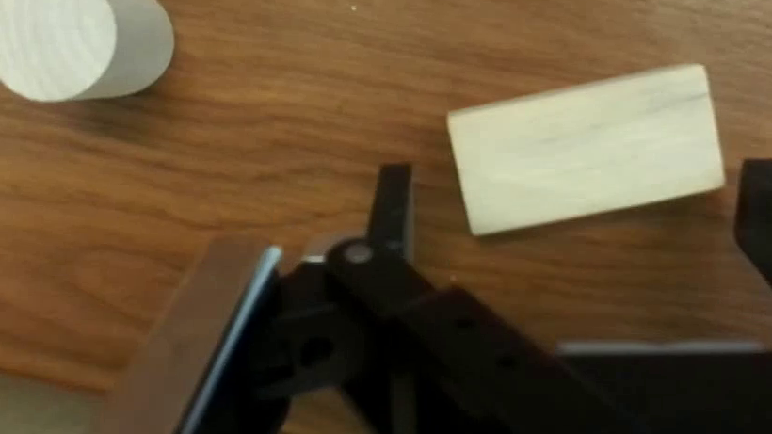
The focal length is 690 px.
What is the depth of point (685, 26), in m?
0.179
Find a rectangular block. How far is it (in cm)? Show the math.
Position in the image: (587, 150)
Edge pixels: (459, 177), (717, 123)
Span in the image = √((717 − 459)² + (177 − 123)²) = 264 px
Real span ≈ 6.3 cm
Distance = focal length × real span / span in the image = 690 × 6.3 / 264 = 16.5 cm
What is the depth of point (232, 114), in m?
0.186
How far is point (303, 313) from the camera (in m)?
0.110
